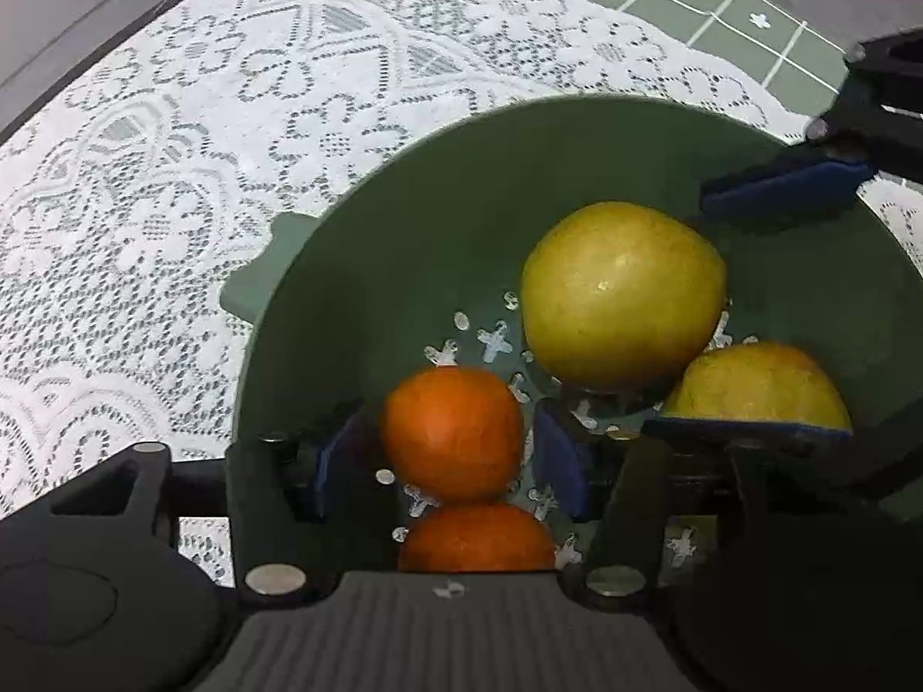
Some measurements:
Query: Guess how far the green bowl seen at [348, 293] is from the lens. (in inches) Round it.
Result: Somewhere near 6 in.
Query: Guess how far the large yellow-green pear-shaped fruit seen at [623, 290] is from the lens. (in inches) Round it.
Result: Somewhere near 6 in.
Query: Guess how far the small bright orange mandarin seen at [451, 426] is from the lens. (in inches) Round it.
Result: Somewhere near 6 in.
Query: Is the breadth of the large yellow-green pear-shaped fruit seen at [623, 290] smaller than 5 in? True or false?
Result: True
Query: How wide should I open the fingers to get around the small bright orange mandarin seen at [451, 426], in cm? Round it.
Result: Best guess: 4 cm.
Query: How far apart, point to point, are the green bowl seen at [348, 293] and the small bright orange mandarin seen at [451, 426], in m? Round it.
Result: I get 0.05 m.
